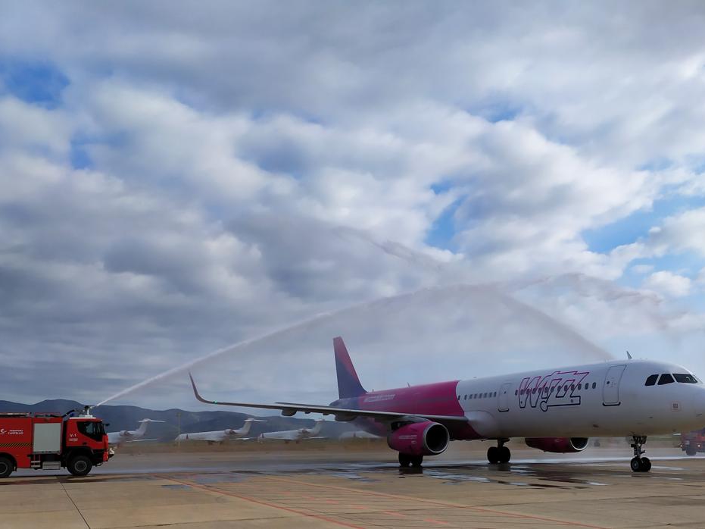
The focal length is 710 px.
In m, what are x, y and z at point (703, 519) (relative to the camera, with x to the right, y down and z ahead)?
(6.20, 4.50, 12.27)

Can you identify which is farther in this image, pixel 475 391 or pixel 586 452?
pixel 586 452

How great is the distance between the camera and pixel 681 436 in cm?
5473

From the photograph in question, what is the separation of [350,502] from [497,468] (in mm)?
15480

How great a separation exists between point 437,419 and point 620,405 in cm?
1032

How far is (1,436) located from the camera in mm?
26789

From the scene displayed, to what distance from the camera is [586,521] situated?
39.9ft

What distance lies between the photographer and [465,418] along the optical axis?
109 ft

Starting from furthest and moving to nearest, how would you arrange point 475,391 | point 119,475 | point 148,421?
point 148,421, point 475,391, point 119,475

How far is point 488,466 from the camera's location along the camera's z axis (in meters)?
32.2

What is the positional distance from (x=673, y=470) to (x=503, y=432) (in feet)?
24.4

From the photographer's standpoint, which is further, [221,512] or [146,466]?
[146,466]

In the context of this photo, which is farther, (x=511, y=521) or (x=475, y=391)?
(x=475, y=391)

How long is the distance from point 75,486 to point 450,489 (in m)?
11.5

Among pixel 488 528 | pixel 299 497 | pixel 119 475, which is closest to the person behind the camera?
pixel 488 528

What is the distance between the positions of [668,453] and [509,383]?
80.7ft

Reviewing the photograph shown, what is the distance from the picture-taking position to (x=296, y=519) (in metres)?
12.9

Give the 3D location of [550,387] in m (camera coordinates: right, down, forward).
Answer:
(8.16, 5.09, 28.92)

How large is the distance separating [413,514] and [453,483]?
8463 mm

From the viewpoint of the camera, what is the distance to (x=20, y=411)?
27.9 meters

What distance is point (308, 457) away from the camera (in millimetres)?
47017

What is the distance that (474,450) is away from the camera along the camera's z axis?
5577 centimetres

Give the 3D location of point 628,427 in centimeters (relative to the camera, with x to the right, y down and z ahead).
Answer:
(1015, 598, 2564)
